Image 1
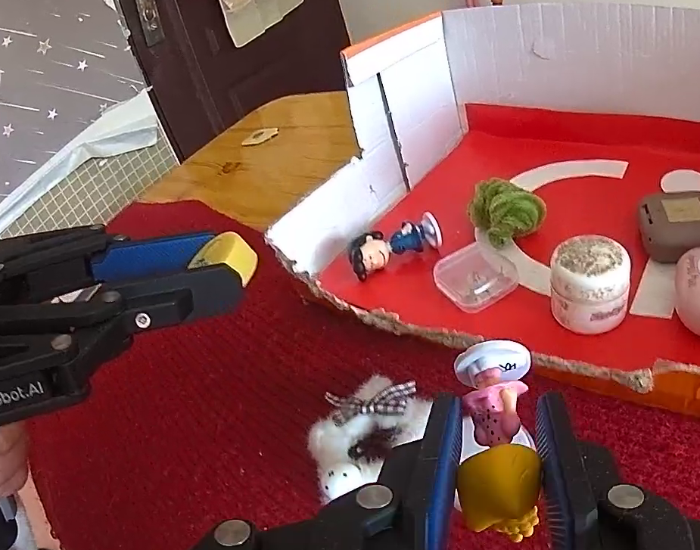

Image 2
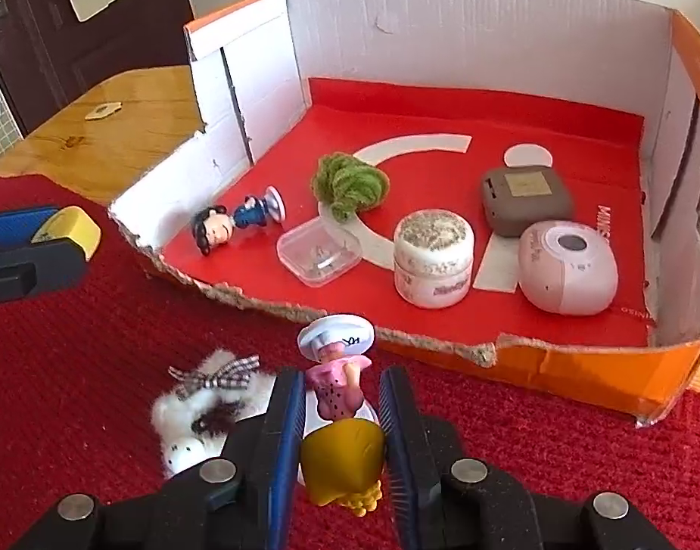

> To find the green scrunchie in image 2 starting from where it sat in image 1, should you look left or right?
left
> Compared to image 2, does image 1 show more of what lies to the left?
yes
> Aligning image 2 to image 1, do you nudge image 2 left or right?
right
